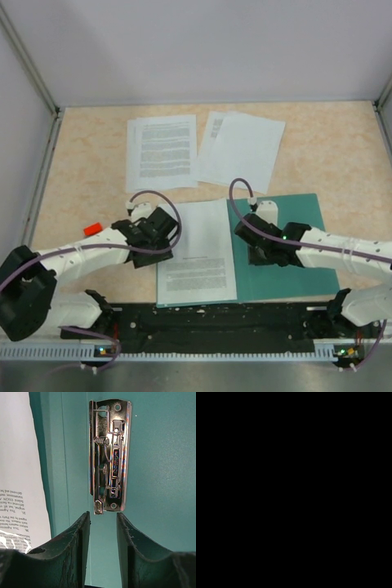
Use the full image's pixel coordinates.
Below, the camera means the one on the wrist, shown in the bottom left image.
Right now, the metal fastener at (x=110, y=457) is 50 millimetres from the gripper tips.
